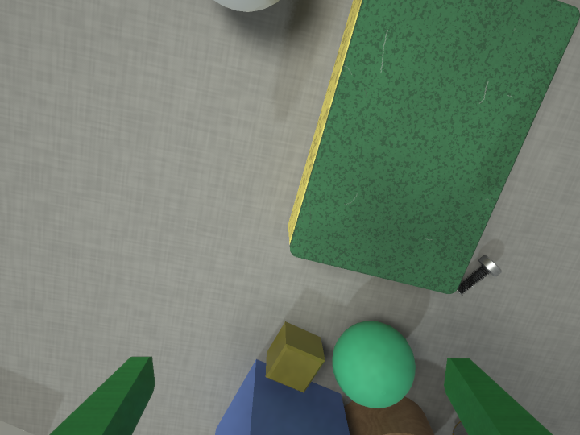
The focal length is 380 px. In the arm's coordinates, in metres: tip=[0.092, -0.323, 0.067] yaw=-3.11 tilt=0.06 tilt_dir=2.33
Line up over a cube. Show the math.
Cube: pixel (294, 357)
Where the gripper would land: (290, 257)
Offset right in the image ≈ 0.001 m
Offset up in the image ≈ -0.043 m
Image right, in the arm's axes = (cos(yaw), sin(yaw)) = (cos(-3.11), sin(-3.11)) = (-1.000, -0.032)
Image up, in the arm's axes = (-sin(yaw), cos(yaw)) = (0.032, -1.000)
Move = offset right × image right + offset up × image up = 0.001 × (-1.000, -0.032) + (-0.043) × (0.032, -1.000) = (-0.002, 0.043) m
Goal = tip + move = (0.092, -0.323) + (-0.002, 0.043) = (0.090, -0.280) m
Length of the move = √((-0.002)² + 0.043²) = 0.043 m
Lined up before the move (within 0.02 m)? 0.043 ≥ 0.02, so no
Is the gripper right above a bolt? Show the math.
Bolt: pixel (480, 272)
Where the gripper would land: (290, 257)
Offset right in the image ≈ 0.094 m
Offset up in the image ≈ -0.006 m
Image right, in the arm's axes = (cos(yaw), sin(yaw)) = (cos(-3.11), sin(-3.11)) = (-1.000, -0.032)
Image up, in the arm's axes = (-sin(yaw), cos(yaw)) = (0.032, -1.000)
Move = offset right × image right + offset up × image up = 0.094 × (-1.000, -0.032) + (-0.006) × (0.032, -1.000) = (-0.094, 0.003) m
Goal = tip + move = (0.092, -0.323) + (-0.094, 0.003) = (-0.002, -0.320) m
Length of the move = √((-0.094)² + 0.003²) = 0.094 m
Lined up (within 0.02 m)? 0.094 ≥ 0.02, so no
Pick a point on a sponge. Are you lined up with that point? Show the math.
Sponge: pixel (423, 132)
Where the gripper would land: (290, 257)
Offset right in the image ≈ 0.048 m
Offset up in the image ≈ 0.064 m
Image right, in the arm's axes = (cos(yaw), sin(yaw)) = (cos(-3.11), sin(-3.11)) = (-1.000, -0.032)
Image up, in the arm's axes = (-sin(yaw), cos(yaw)) = (0.032, -1.000)
Move = offset right × image right + offset up × image up = 0.048 × (-1.000, -0.032) + 0.064 × (0.032, -1.000) = (-0.046, -0.066) m
Goal = tip + move = (0.092, -0.323) + (-0.046, -0.066) = (0.046, -0.389) m
Length of the move = √((-0.046)² + (-0.066)²) = 0.080 m
Lined up (within 0.02 m)? 0.080 ≥ 0.02, so no
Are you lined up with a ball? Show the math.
Ball: pixel (374, 364)
Where the gripper would land: (290, 257)
Offset right in the image ≈ 0.036 m
Offset up in the image ≈ -0.036 m
Image right, in the arm's axes = (cos(yaw), sin(yaw)) = (cos(-3.11), sin(-3.11)) = (-1.000, -0.032)
Image up, in the arm's axes = (-sin(yaw), cos(yaw)) = (0.032, -1.000)
Move = offset right × image right + offset up × image up = 0.036 × (-1.000, -0.032) + (-0.036) × (0.032, -1.000) = (-0.037, 0.035) m
Goal = tip + move = (0.092, -0.323) + (-0.037, 0.035) = (0.055, -0.288) m
Length of the move = √((-0.037)² + 0.035²) = 0.051 m
Lined up (within 0.02 m)? 0.051 ≥ 0.02, so no
